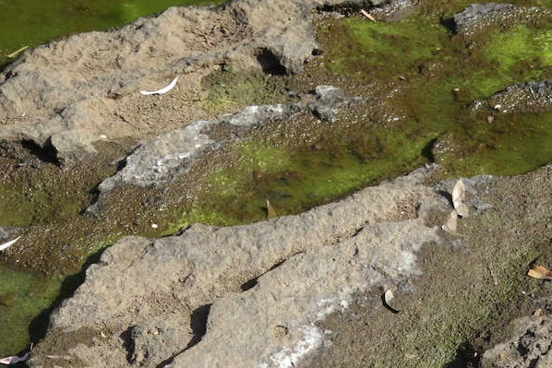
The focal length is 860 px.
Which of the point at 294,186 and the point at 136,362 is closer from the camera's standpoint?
the point at 136,362

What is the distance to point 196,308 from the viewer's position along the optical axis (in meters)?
3.09

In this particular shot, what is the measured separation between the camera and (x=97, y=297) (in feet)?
10.3

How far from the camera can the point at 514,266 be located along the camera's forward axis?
3.16 metres

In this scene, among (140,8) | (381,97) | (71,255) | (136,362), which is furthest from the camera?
(140,8)

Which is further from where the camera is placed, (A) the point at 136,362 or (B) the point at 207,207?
(B) the point at 207,207

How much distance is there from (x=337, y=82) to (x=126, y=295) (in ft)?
5.40

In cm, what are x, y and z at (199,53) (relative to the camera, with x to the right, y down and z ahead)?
(-38, -65, 433)

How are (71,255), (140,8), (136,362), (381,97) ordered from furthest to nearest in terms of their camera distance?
(140,8), (381,97), (71,255), (136,362)

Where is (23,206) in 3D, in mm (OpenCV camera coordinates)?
(-1094, 96, 3748)

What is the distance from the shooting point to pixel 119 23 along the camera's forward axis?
485 centimetres

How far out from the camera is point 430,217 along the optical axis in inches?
130

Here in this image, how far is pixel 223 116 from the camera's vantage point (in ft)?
13.1

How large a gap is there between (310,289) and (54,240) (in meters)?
1.15

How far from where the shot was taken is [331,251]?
3145 mm

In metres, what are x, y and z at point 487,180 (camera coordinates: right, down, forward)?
(0.86, -0.01, 3.49)

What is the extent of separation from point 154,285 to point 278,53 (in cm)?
156

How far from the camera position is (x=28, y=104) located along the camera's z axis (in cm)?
408

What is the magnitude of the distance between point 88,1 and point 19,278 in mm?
2117

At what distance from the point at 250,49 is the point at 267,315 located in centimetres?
175

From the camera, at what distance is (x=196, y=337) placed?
2966 millimetres

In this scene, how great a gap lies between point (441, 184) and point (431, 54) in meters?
1.15
